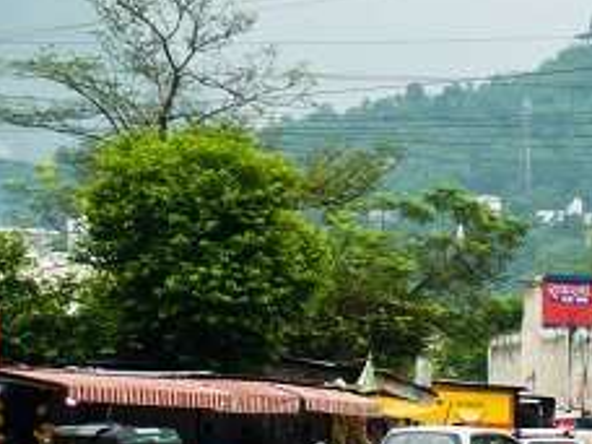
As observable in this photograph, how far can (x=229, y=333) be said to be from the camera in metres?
60.8

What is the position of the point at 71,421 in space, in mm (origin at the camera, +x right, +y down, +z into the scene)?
(-4469, 3984, 48979)

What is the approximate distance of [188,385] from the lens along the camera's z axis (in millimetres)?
48969

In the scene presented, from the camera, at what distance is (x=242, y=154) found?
61954 millimetres

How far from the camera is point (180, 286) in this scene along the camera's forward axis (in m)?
59.9

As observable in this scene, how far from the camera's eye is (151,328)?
201 feet

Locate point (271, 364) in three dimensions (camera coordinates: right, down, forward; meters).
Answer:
(-0.63, 3.68, 63.04)

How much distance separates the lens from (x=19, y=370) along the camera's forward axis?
153 feet

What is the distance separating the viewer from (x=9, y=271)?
76.3 metres

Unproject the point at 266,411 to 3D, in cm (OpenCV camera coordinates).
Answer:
(-62, 392, 5069)

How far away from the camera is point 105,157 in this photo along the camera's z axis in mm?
63298

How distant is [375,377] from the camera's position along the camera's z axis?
63.4 metres
